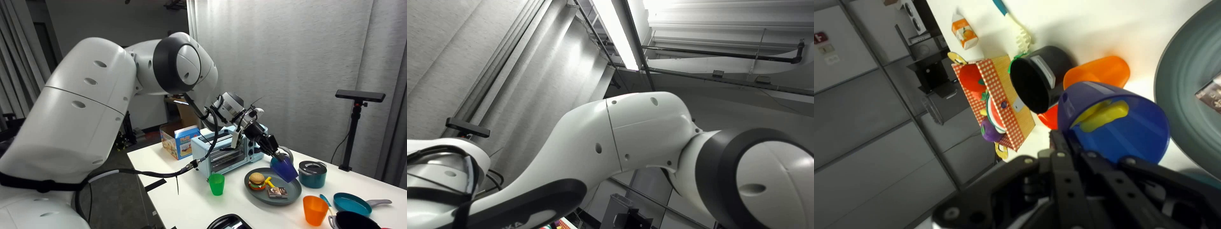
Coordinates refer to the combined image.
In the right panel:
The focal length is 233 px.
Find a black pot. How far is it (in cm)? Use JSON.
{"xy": [1061, 65], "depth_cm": 40.2}
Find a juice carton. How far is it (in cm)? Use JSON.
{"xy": [964, 33], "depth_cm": 66.6}
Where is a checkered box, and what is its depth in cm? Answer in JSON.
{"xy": [1009, 124], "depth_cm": 60.4}
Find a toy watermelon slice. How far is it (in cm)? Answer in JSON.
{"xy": [996, 117], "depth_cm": 60.2}
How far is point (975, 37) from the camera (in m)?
0.675
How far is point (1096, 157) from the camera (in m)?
0.125
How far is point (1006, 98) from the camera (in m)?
0.594
